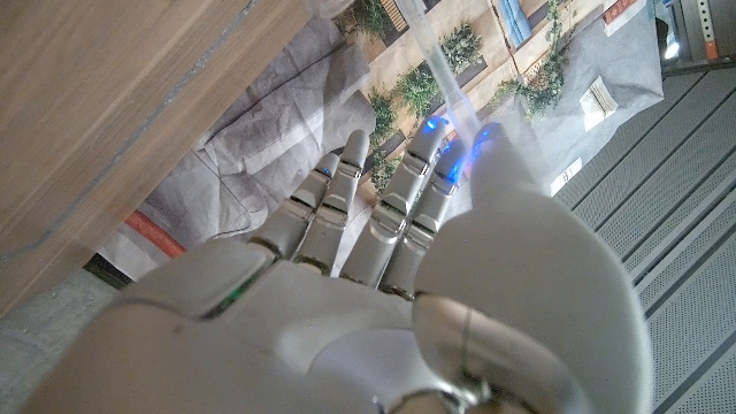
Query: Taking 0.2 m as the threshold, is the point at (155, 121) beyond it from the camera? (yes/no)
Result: yes
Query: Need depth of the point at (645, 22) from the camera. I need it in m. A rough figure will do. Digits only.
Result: 0.78
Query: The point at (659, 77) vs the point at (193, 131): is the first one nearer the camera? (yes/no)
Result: no
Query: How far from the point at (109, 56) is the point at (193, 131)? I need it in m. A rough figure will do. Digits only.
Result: 0.34
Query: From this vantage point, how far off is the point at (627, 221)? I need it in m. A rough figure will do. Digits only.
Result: 1.34
